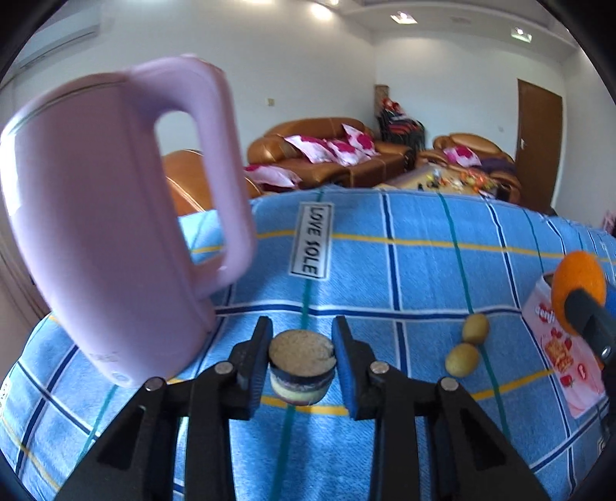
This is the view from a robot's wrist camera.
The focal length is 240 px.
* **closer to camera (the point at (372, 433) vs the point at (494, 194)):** point at (372, 433)
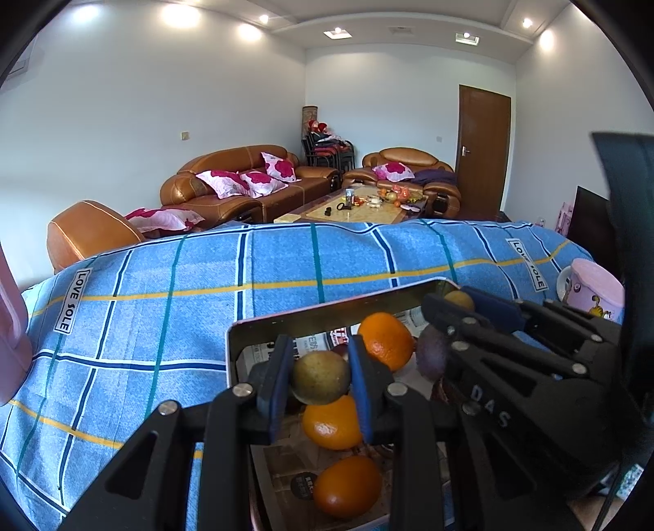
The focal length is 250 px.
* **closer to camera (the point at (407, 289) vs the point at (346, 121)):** point at (407, 289)
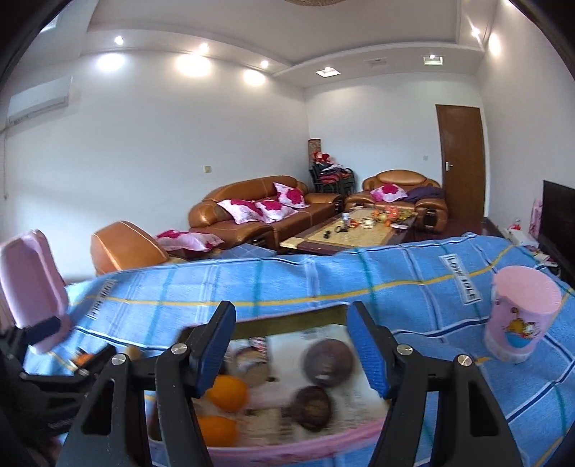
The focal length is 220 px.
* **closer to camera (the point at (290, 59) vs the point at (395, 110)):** point at (290, 59)
